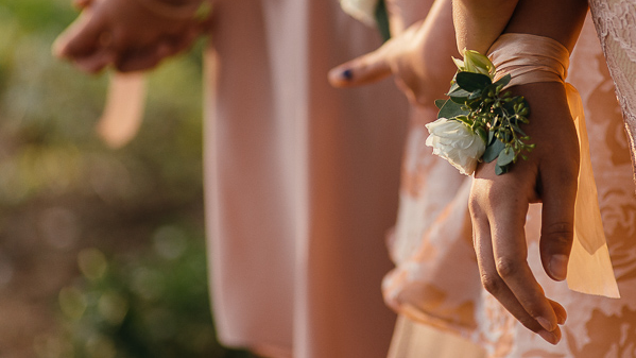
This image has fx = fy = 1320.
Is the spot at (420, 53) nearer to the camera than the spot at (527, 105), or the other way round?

the spot at (527, 105)

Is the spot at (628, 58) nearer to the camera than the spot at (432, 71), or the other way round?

the spot at (628, 58)

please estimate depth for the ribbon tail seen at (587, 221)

approximately 94.8 cm

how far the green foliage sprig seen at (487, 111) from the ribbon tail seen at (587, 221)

approximately 10.8 cm

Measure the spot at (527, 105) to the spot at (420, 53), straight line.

approximately 23.9 cm

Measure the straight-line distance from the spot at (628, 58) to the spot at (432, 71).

approximately 29.5 cm

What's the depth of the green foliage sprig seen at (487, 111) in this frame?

approximately 93.4 cm

